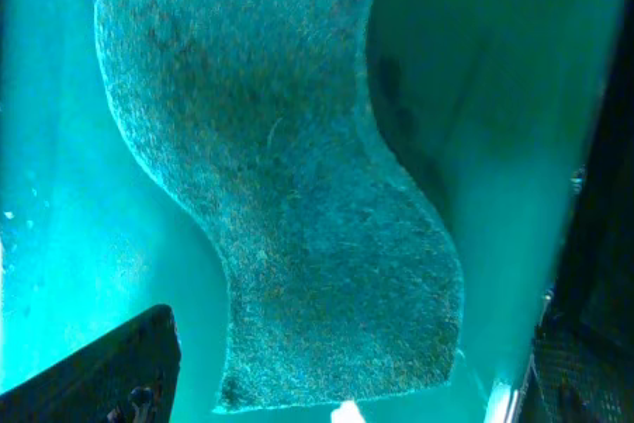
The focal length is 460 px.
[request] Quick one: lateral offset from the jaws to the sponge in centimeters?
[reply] 2.9 left
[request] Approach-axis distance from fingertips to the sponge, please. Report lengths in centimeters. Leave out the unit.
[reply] 4.2
